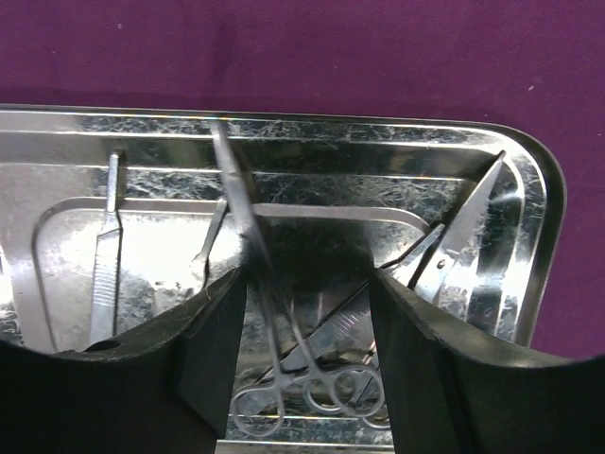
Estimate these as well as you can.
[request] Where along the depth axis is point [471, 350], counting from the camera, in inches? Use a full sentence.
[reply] From the viewpoint of this photo, point [471, 350] is 2.7 inches away.
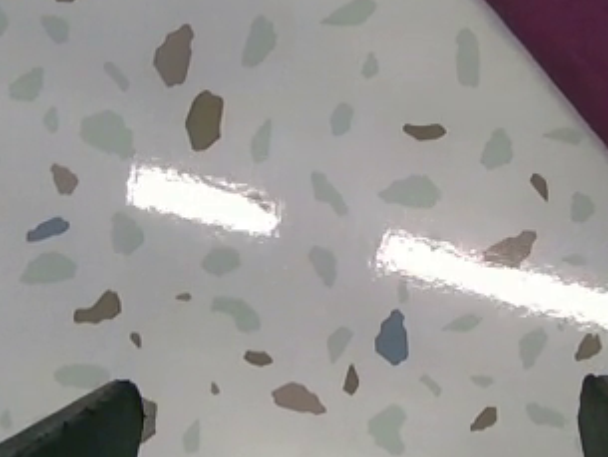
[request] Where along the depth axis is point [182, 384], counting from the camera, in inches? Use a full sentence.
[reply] From the viewpoint of this photo, point [182, 384] is 11.8 inches away.
